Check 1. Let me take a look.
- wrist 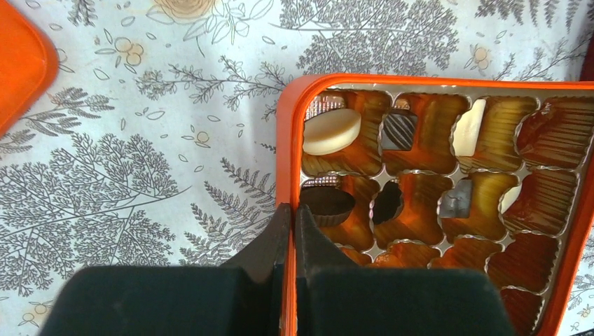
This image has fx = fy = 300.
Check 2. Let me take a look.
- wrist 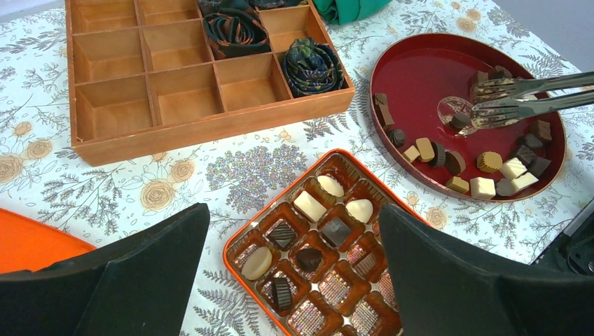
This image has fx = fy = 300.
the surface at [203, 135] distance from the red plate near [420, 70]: 36.4cm
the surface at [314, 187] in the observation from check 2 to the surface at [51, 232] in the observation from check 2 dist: 29.3cm
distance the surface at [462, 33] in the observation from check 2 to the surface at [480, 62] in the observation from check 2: 7.2cm
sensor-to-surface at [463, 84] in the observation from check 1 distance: 14.8cm
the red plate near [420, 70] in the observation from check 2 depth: 49.7cm
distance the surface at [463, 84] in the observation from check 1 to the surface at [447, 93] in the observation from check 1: 1.4cm
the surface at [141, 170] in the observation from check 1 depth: 19.5cm
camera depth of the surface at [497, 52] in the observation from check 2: 50.3cm
